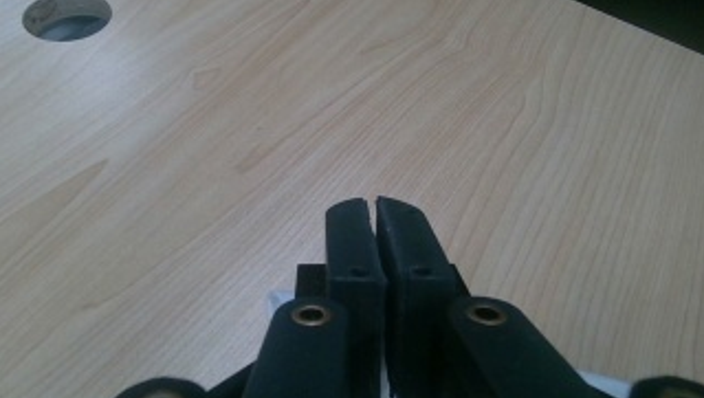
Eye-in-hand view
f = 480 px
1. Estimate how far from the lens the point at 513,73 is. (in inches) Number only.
12.0
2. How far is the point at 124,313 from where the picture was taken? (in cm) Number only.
18.0
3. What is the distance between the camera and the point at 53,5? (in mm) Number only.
284
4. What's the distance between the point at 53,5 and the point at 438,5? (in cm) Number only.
24.9
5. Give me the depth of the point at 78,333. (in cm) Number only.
17.3
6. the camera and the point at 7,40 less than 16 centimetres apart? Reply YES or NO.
NO
